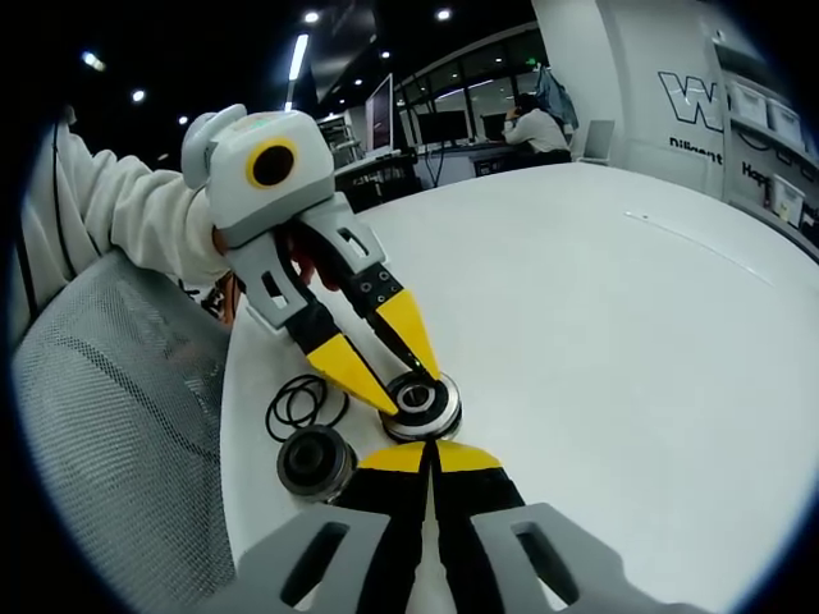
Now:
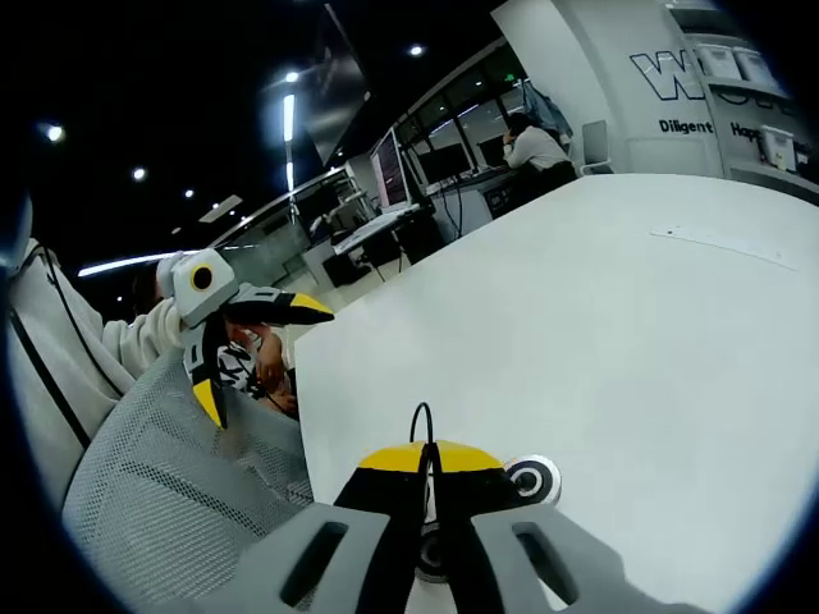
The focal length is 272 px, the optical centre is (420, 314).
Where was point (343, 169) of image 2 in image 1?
[342, 117]
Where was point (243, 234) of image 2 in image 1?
hidden
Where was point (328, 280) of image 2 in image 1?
hidden
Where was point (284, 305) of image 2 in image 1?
moved
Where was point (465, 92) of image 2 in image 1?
[481, 65]
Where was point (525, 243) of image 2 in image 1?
[494, 200]
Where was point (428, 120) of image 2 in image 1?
[437, 85]
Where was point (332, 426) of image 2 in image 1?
[260, 333]
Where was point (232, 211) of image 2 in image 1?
hidden
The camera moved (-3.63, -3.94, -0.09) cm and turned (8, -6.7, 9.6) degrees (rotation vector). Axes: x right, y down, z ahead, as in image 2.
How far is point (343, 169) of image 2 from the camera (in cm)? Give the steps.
In image 1: (342, 117)
Lens distortion: too large to triangulate
Depth ≈ 437.1 cm
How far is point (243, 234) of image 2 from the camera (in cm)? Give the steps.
In image 1: hidden, so can't triangulate
Depth ≈ 434.8 cm
